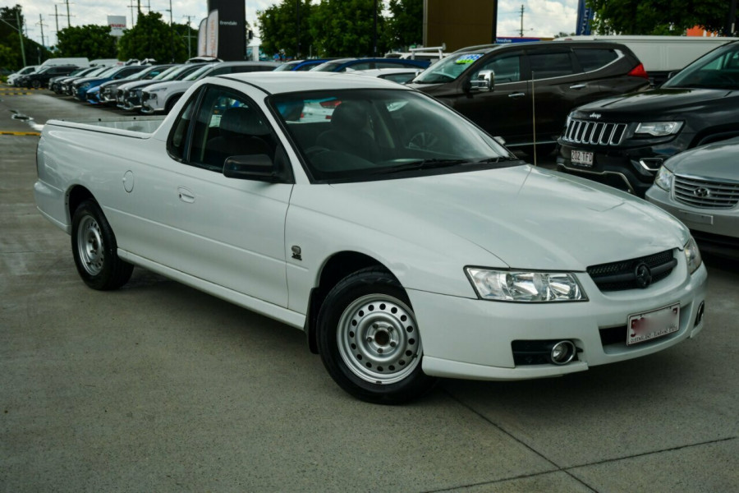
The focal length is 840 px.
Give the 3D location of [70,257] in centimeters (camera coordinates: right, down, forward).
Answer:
(-257, 10, 723)

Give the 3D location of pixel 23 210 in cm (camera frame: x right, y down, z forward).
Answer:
(-391, -40, 954)

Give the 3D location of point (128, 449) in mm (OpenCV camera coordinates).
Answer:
(-1013, 854, 3547)

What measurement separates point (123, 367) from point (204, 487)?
1.52 m

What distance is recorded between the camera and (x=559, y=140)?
29.1ft

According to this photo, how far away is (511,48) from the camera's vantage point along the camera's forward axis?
41.9 feet

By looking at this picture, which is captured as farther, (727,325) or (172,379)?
(727,325)

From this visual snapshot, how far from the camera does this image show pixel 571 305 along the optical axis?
3.60 metres

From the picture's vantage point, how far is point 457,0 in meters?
42.5

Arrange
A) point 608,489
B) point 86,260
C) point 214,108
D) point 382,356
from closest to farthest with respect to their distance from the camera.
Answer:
point 608,489
point 382,356
point 214,108
point 86,260

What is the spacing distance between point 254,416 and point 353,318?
655mm

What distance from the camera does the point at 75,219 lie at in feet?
20.5

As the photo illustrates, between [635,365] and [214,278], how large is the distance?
240 cm

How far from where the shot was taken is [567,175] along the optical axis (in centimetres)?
520

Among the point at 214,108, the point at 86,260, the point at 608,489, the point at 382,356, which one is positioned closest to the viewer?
the point at 608,489

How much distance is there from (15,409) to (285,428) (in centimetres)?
132

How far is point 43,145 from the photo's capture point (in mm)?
6641

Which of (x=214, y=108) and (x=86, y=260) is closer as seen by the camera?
(x=214, y=108)

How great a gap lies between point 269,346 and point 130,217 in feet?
4.67

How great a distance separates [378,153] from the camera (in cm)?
471

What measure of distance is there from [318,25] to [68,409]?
65146mm

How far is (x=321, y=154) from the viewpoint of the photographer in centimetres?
454

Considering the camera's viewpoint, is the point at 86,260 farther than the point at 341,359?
Yes
